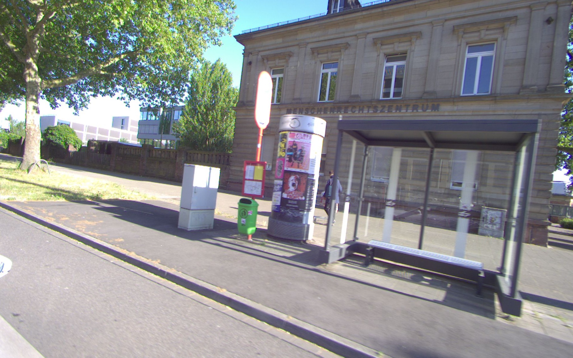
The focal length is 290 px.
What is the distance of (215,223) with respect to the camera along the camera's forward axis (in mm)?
7979

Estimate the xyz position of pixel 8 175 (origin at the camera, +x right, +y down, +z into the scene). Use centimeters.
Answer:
(-1293, -51, 1362)

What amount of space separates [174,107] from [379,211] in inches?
677

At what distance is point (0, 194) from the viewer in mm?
8747

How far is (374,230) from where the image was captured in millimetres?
9762

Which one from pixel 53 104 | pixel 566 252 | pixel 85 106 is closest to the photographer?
pixel 566 252

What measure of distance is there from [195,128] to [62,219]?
3175 cm

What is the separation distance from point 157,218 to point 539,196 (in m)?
13.2

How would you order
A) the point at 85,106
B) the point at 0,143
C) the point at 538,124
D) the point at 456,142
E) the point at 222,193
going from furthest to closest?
the point at 0,143 → the point at 85,106 → the point at 222,193 → the point at 456,142 → the point at 538,124

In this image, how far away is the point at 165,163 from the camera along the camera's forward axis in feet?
74.9

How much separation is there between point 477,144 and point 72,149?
1487 inches

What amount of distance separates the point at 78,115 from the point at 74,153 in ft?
15.5

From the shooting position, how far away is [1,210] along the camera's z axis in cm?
729

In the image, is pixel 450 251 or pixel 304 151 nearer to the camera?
pixel 304 151

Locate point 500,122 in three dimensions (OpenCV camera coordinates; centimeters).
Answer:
(273, -80, 377)

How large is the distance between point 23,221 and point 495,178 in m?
15.0

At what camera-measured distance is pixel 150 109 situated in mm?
23648

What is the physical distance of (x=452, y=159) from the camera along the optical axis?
40.9 ft

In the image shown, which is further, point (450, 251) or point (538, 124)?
point (450, 251)

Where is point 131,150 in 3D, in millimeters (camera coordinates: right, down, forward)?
(-13710, -3043, 25758)

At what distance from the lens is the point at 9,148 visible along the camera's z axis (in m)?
41.6

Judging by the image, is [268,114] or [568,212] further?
[568,212]

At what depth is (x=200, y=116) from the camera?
37.8m
